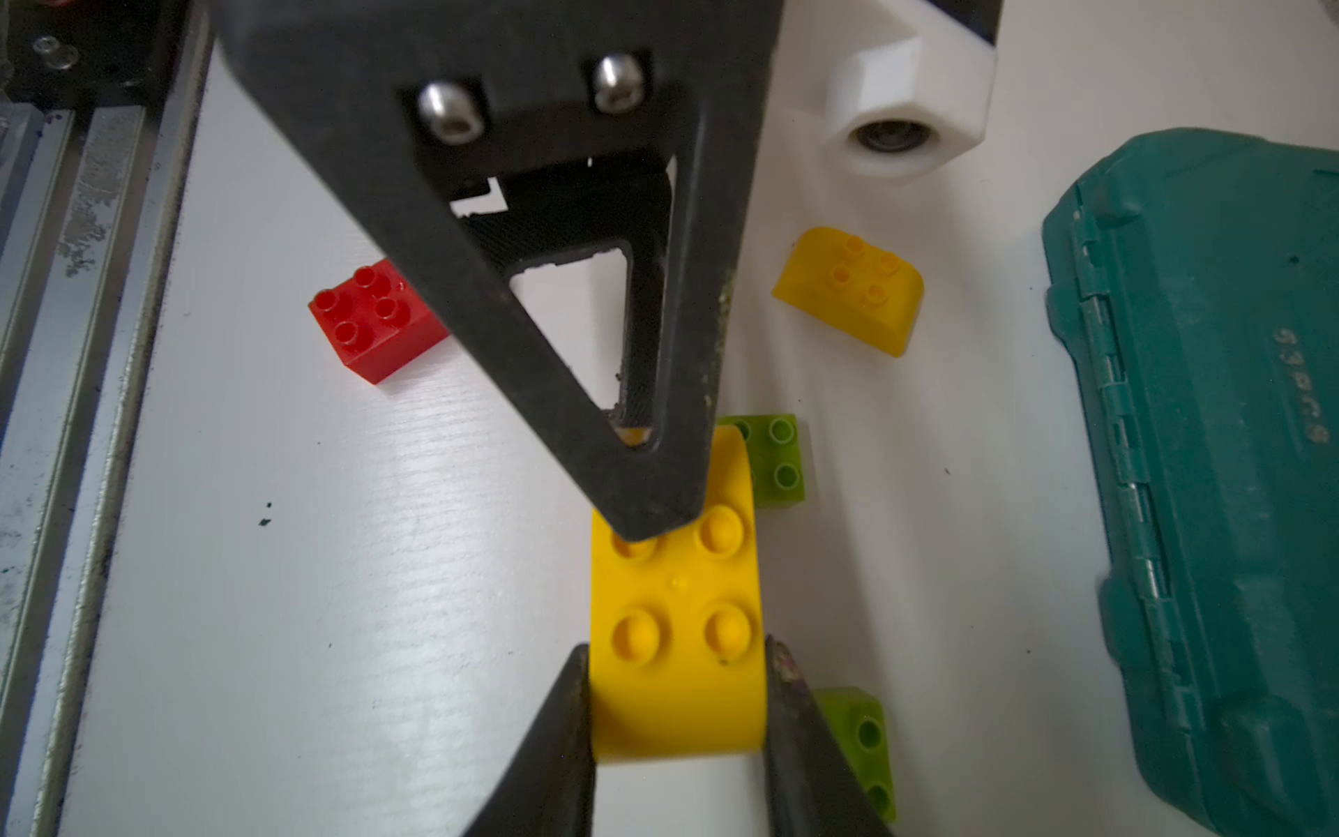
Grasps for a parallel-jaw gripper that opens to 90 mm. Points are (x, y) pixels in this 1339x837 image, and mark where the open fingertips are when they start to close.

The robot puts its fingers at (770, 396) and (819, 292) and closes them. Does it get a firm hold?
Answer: No

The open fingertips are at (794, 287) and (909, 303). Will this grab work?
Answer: No

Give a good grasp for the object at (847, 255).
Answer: [[784, 232], [932, 319]]

